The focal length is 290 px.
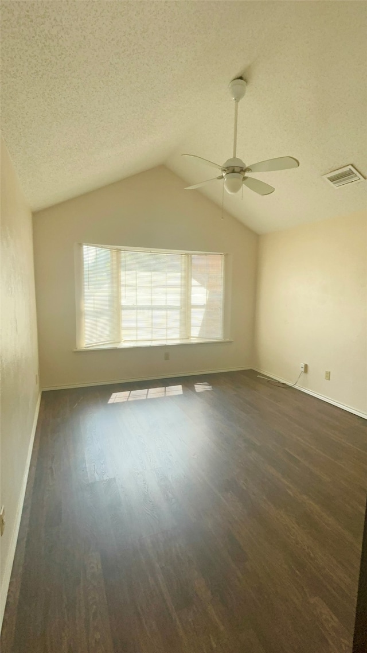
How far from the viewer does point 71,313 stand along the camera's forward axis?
393cm

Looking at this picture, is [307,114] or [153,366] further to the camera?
[153,366]

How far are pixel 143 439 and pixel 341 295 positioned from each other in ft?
9.35

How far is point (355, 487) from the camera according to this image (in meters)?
2.09

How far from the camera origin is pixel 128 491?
204 centimetres

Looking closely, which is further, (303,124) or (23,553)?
(303,124)

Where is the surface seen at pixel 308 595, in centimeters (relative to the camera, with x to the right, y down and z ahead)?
(60, 128, 136)

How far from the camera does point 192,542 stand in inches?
64.1

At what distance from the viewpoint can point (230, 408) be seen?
3.47 m

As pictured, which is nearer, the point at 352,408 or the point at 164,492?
the point at 164,492

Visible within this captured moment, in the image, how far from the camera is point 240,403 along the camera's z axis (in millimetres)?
3619

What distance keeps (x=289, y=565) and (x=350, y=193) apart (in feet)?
10.9

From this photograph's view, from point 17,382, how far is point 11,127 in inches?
61.5

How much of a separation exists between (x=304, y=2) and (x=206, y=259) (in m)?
3.26

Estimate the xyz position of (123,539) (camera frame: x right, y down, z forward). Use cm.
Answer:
(-35, 123, 164)

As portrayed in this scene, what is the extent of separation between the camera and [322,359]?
379 cm

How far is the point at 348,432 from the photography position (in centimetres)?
293

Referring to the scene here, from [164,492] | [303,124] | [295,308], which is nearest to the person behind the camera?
[164,492]

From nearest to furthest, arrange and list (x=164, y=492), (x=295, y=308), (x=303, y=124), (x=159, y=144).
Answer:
(x=164, y=492) < (x=303, y=124) < (x=159, y=144) < (x=295, y=308)

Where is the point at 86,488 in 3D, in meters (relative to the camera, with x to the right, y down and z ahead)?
(-0.70, 1.17, 2.06)

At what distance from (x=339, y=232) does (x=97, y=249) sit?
3202mm

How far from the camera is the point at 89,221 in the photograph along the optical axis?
3893 mm

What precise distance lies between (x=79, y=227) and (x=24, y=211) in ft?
3.62
